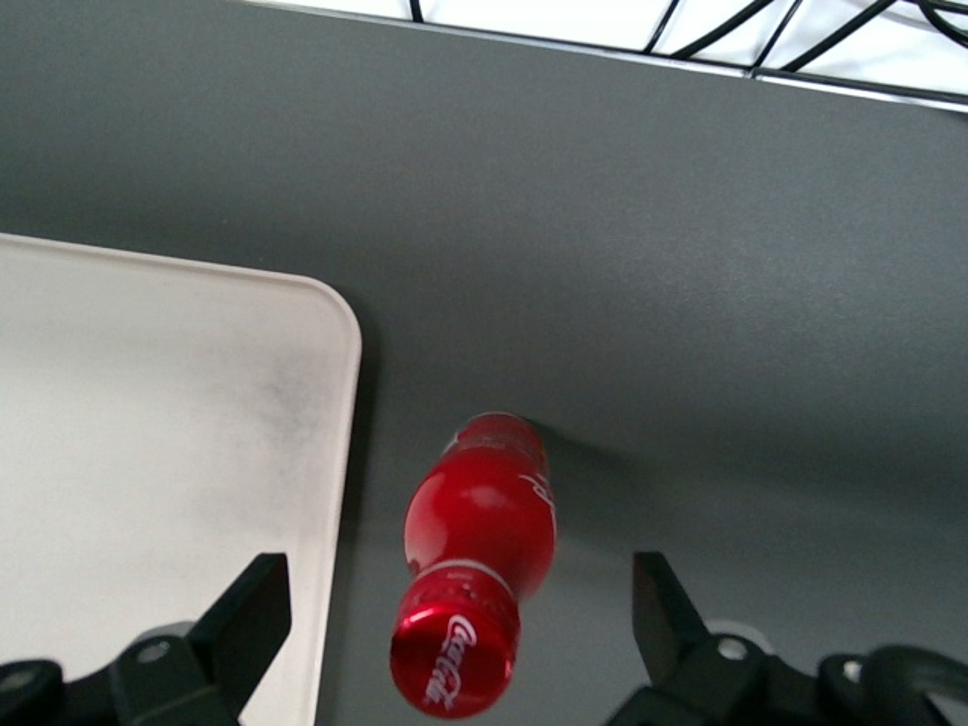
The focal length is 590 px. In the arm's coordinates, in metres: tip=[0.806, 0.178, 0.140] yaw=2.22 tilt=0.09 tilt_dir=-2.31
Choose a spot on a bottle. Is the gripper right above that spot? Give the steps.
Bottle: pixel (478, 530)
Going straight down, the gripper lands at: (454, 563)
Gap right in the picture ≈ 0.006 m
Gap up in the picture ≈ 0.007 m
Picture right, in the arm's axes = (cos(yaw), sin(yaw)) = (cos(2.22), sin(2.22)) = (-0.605, 0.797)
Picture up, in the arm's axes = (-sin(yaw), cos(yaw)) = (-0.797, -0.605)
Move = gap right × picture right + gap up × picture up = 0.006 × (-0.605, 0.797) + 0.007 × (-0.797, -0.605) = (-0.009, 0.001) m
Target = tip + move = (0.806, 0.178) + (-0.009, 0.001) = (0.797, 0.179) m
Length of the move = √((-0.009)² + 0.001²) = 0.009 m
Lined up (within 0.02 m)? 0.009 < 0.02, so yes
